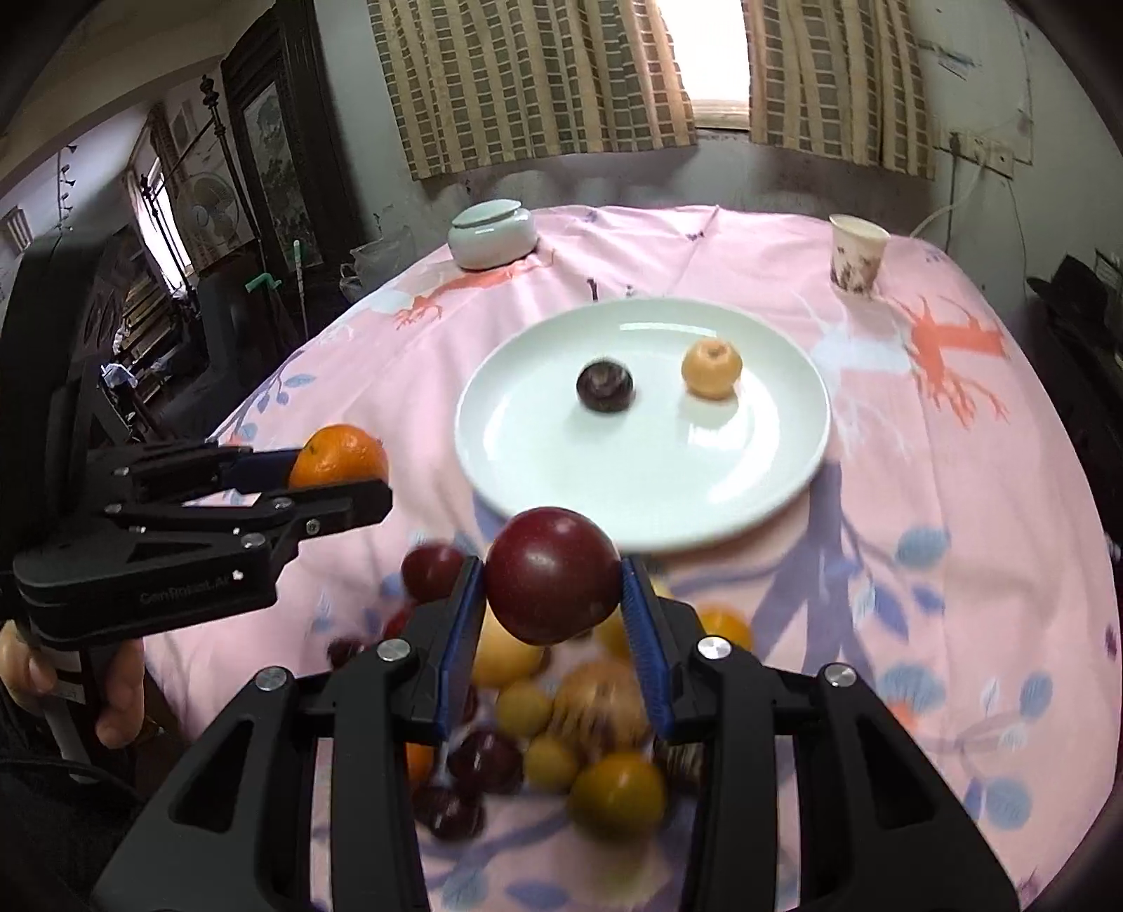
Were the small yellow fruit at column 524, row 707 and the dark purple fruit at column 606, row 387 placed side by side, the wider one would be the dark purple fruit.
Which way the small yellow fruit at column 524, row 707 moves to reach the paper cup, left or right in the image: right.
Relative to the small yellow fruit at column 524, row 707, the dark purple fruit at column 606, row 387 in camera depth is farther.
